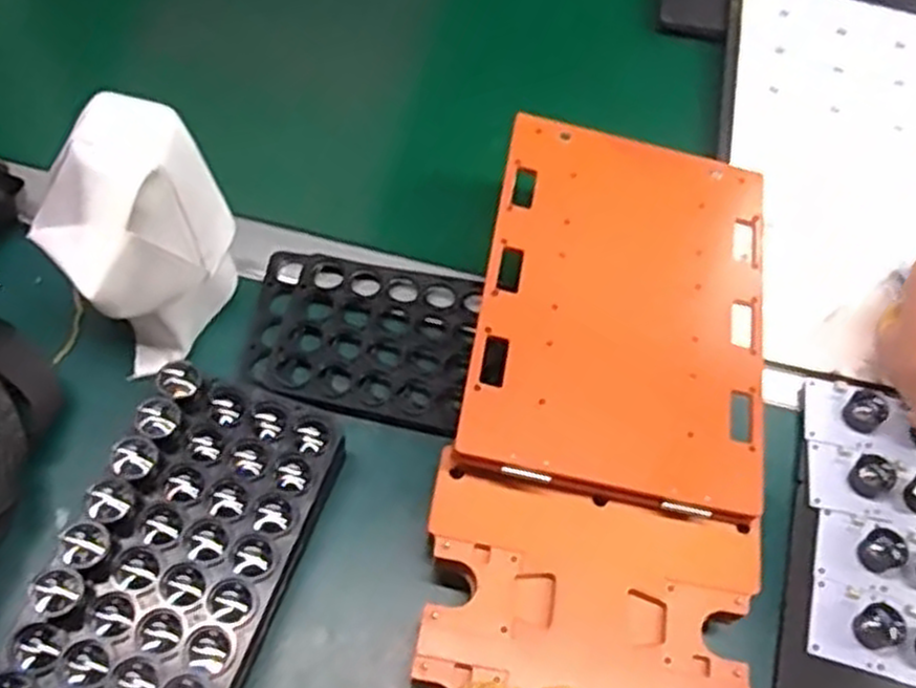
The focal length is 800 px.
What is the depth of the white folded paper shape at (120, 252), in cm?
42.7
